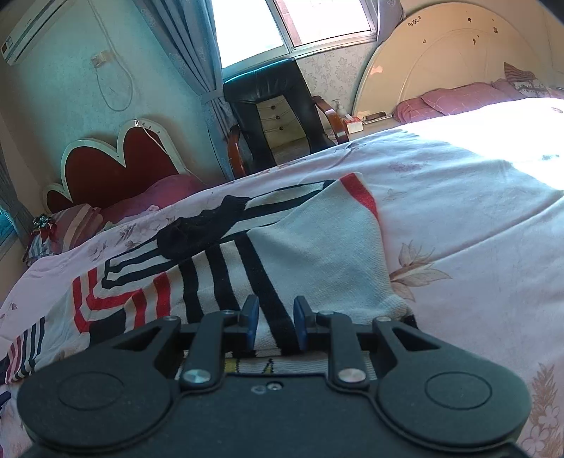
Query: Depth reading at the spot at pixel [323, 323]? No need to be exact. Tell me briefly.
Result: 4 in.
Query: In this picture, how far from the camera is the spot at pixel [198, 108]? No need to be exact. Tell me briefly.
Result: Maybe 57 in.
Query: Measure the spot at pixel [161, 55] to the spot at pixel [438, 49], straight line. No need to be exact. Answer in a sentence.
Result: The distance is about 69 in.
